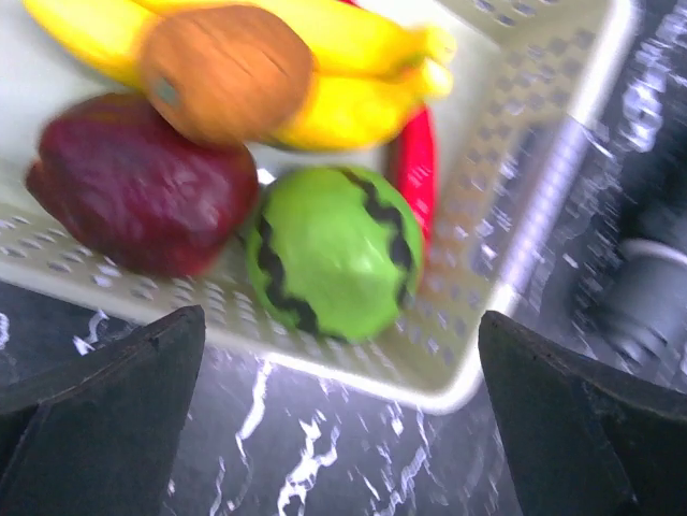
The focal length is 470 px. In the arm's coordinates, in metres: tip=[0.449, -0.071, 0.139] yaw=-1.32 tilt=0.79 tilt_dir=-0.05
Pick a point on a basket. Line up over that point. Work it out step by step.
Basket: pixel (461, 253)
Spot straight below the gripper: (312, 294)
Offset right in the image ≈ 0.085 m
Offset up in the image ≈ 0.011 m
Image right, in the arm's axes = (cos(yaw), sin(yaw)) = (cos(-1.32), sin(-1.32)) = (0.248, -0.969)
Image up, in the arm's axes = (-sin(yaw), cos(yaw)) = (0.969, 0.248)
Move = offset right × image right + offset up × image up = 0.085 × (0.248, -0.969) + 0.011 × (0.969, 0.248) = (0.032, -0.080) m
Target = tip + move = (0.449, -0.071) + (0.032, -0.080) = (0.481, -0.151) m
Length of the move = √(0.032² + (-0.080)²) = 0.086 m
Lined up to begin with (within 0.02 m)? 0.086 ≥ 0.02, so no
